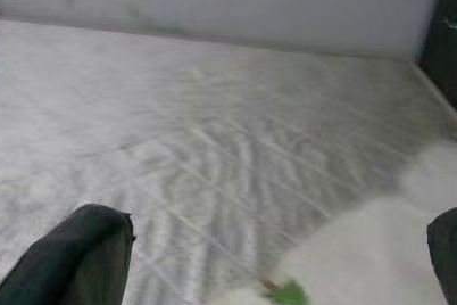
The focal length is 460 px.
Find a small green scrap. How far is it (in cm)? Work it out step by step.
Location: (287, 295)
Endpoints: (267, 298), (307, 296)
Apparent span = √((307 − 267)² + (298 − 296)²) = 40 px
True span ≈ 3.5 cm
Distance from the camera = focal length × true span ÷ apparent span = 460 × 3.5 ÷ 40 = 40.2 cm
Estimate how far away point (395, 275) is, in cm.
41.5
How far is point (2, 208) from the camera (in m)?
0.67
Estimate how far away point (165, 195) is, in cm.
72.7
